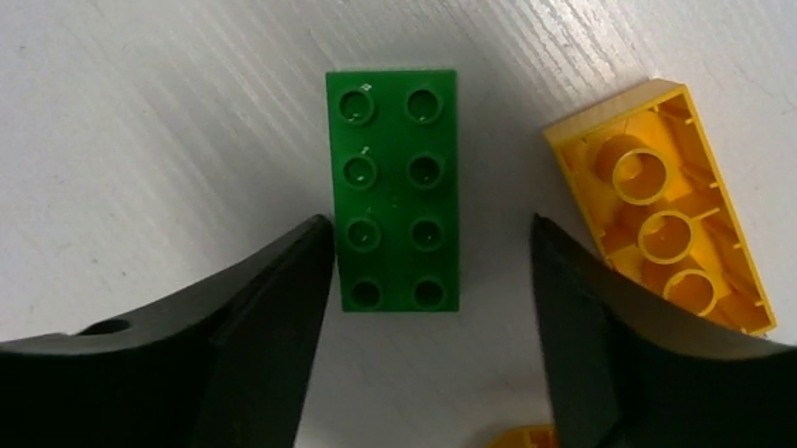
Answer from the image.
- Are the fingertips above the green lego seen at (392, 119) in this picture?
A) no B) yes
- A
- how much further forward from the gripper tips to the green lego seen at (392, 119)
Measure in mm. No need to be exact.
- 11 mm.
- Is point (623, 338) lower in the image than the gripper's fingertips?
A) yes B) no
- A
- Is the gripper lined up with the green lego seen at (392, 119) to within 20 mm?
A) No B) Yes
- A
